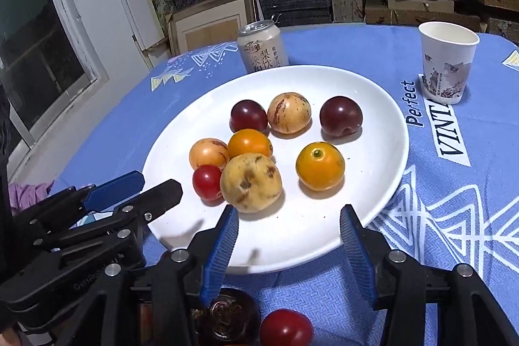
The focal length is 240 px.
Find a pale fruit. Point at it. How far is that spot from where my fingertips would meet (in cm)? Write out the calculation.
Where the fingertips would meet: at (292, 215), depth: about 12.9 cm
Pale fruit: at (251, 182), depth: about 16.0 cm
Forward = object depth - fingertip depth = 16.0 - 12.9 = 3.1 cm
Right of the fingertips: about -2.7 cm
Down from the fingertips: about -1.4 cm
Distance = sqrt(forward^2 + right^2 + down^2) = sqrt(3.1^2 + (-2.7)^2 + (-1.4)^2) = 4.3 cm
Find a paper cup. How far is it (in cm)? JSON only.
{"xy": [447, 61], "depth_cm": 19.8}
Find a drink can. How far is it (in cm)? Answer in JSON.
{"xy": [262, 47], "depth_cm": 29.8}
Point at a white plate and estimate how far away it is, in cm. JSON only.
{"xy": [367, 164], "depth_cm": 19.5}
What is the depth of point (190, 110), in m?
0.28
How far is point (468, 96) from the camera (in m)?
0.24
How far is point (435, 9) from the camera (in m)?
0.86
